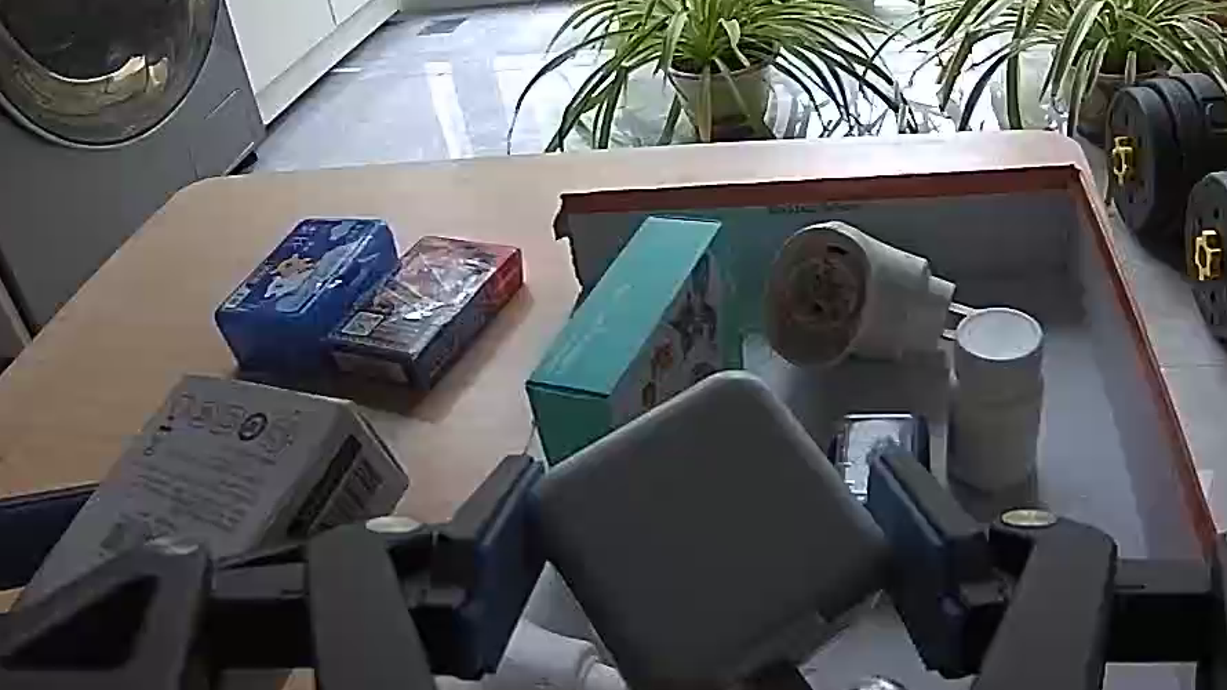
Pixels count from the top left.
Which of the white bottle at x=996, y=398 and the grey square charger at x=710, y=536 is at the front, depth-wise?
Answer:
The grey square charger.
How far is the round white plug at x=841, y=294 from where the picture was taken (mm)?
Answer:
375 millimeters.
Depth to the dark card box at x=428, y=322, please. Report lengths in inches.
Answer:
17.1 inches.
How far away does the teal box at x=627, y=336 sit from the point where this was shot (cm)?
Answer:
31.9 centimeters.
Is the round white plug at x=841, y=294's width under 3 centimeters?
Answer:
No.
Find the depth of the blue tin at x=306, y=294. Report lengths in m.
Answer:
0.443 meters.
